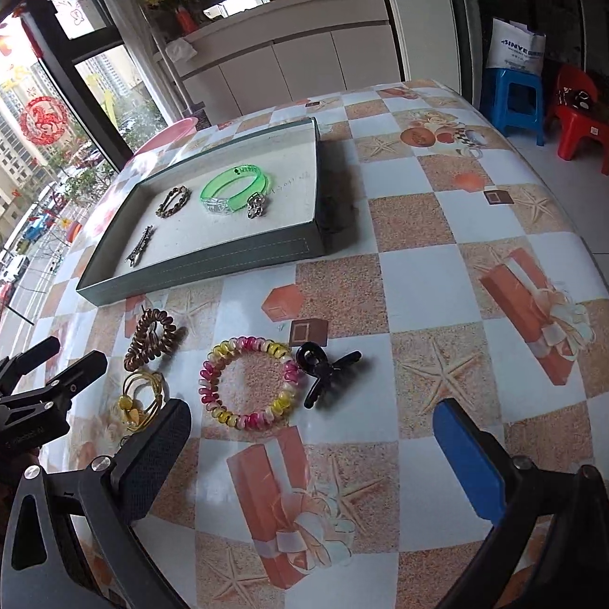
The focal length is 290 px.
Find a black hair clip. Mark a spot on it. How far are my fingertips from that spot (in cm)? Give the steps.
Where the fingertips would meet: at (313, 399), depth ≈ 12.9 cm
Black hair clip: at (312, 358), depth ≈ 16.4 cm
Ahead = object depth − fingertip depth = 16.4 − 12.9 = 3.5 cm
Right of the fingertips ≈ 0.0 cm
Down from the fingertips ≈ -1.4 cm
Distance = √(ahead² + right² + down²) = √(3.5² + 0.0² + (-1.4)²) = 3.8 cm
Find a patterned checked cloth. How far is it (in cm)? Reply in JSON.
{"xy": [397, 290], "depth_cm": 18.8}
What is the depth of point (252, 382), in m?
0.184
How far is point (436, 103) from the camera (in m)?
0.309
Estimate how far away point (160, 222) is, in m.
0.315
